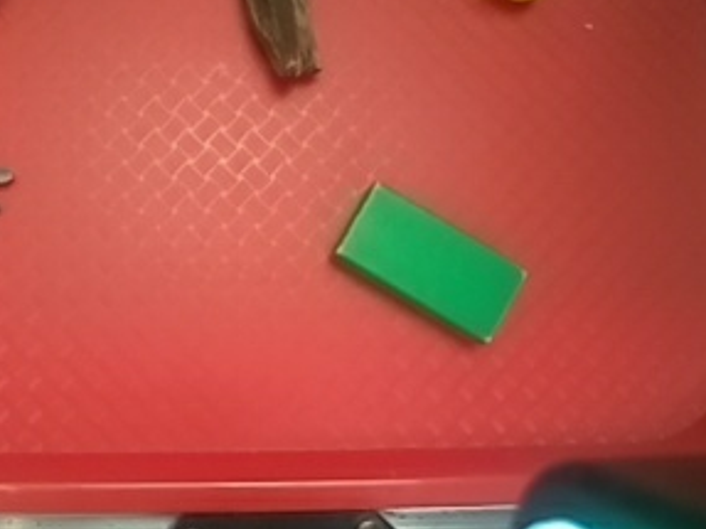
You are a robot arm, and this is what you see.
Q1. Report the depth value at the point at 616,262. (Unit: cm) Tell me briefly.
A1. Maybe 30.9 centimetres.

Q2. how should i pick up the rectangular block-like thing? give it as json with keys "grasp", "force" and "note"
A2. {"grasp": "pinch across the two long sides", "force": "gentle to moderate", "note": "line the jaws up with its slanted angle before closing"}

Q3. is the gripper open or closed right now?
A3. i can't tell, since only a blurry dark bit that may be one finger shows at the bottom right.

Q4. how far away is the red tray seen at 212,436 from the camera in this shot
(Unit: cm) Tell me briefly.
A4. About 27.6 centimetres.

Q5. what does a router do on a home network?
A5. passes data between devices and the internet

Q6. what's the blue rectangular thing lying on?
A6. the rectangular thing is actually green, not blue, and it's lying on a red textured surface.

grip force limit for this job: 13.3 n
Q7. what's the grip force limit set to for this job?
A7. the grip force limit is 13.3 n.

